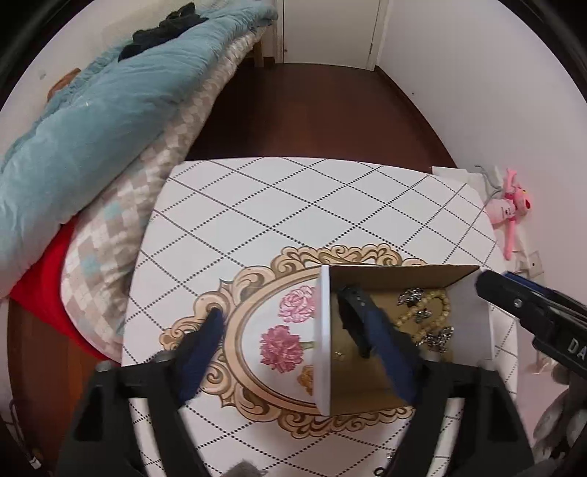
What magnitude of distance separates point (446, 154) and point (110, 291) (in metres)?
1.406

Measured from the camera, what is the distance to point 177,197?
0.286m

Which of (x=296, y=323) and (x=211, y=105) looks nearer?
(x=296, y=323)

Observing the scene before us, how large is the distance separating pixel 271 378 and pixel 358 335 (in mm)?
96

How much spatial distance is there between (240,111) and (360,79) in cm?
110.8

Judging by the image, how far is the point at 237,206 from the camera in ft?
0.921

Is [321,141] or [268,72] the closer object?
[321,141]

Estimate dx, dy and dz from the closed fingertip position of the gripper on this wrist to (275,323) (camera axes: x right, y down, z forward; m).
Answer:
(-0.020, 0.041, 0.091)

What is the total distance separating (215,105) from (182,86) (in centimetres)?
105.5

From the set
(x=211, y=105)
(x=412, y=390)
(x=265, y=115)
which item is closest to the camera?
(x=412, y=390)

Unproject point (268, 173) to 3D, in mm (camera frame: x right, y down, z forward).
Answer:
(-38, -109, 308)

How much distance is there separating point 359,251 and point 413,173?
18.9 cm

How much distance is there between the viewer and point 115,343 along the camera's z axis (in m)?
0.215

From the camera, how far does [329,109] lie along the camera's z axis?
1.143 metres

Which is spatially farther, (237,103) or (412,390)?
(237,103)

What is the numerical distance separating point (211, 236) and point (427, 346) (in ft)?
0.944

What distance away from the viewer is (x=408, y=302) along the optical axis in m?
0.228

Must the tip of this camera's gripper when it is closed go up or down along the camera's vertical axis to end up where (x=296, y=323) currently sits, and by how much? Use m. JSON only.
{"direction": "down", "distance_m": 0.042}

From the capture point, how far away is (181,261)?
0.807 feet

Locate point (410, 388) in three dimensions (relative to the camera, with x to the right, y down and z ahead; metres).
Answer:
(0.041, 0.050, 0.062)

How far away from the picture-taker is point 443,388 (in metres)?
0.053

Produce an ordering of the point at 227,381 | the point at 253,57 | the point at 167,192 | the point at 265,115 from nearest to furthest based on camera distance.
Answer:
the point at 227,381, the point at 167,192, the point at 265,115, the point at 253,57

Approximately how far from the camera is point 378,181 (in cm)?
30.9

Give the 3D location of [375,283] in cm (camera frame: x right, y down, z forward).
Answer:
(7.9, 3.4, 21.0)

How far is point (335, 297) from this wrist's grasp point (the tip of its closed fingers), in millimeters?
110

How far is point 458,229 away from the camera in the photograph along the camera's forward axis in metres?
0.280

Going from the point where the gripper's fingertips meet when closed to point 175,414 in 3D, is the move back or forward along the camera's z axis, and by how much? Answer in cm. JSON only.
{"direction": "back", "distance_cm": 8.6}
